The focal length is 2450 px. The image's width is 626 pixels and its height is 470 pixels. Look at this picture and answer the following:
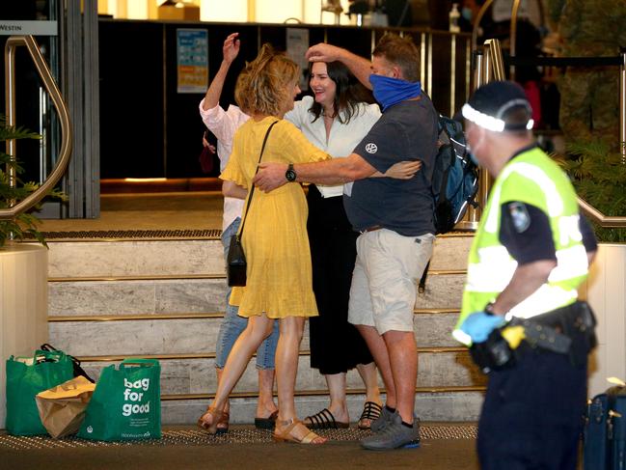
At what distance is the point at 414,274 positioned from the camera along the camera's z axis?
12025 mm

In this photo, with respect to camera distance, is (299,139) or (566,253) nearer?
(566,253)

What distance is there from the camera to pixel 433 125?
11995 millimetres

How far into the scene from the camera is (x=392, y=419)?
40.3 feet

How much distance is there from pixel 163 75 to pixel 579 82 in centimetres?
415

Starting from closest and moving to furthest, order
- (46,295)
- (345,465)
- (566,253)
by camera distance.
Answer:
(566,253) < (345,465) < (46,295)

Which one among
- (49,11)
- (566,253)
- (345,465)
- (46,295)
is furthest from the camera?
(49,11)

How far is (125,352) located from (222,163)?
4.41ft

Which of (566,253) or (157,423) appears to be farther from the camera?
(157,423)

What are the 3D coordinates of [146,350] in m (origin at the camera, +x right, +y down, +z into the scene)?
(-0.96, 0.67, 14.13)

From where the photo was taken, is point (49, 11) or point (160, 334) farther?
point (49, 11)

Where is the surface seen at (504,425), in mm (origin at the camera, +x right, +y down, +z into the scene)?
(577, 571, 7379)

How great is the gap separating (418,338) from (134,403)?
249cm

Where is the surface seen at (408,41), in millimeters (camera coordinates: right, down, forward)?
(469, -953, 12064)

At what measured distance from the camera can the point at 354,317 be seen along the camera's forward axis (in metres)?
12.5

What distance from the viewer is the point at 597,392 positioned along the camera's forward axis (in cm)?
1283

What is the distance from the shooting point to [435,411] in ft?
44.8

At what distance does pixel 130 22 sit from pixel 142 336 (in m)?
10.5

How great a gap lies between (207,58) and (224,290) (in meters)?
10.3

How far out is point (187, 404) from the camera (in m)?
13.5

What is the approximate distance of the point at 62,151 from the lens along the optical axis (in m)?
14.1

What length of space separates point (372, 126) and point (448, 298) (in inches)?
121

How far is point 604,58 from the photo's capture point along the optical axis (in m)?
15.3
